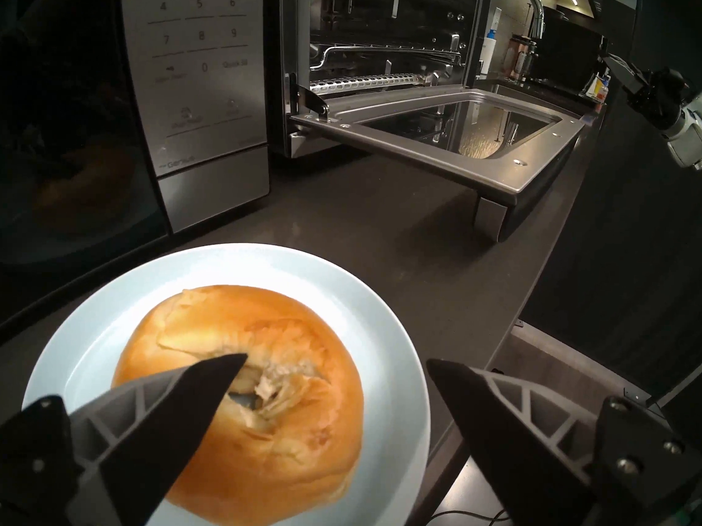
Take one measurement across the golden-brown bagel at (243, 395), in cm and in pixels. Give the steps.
Physical size ≈ 9.0 cm
Edges: (191, 289), (301, 513)
Apparent size = √((301 - 191)² + (513 - 289)²) = 250 px
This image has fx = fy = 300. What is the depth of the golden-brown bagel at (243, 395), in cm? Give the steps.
Distance = focal length · physical size / apparent size = 300 · 9.0 / 250 = 10.8 cm
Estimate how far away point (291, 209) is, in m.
0.25
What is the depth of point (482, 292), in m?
0.20
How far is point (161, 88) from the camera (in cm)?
14.1
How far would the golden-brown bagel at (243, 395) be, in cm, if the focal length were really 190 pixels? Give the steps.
Distance = focal length · physical size / apparent size = 190 · 9.0 / 250 = 6.8 cm
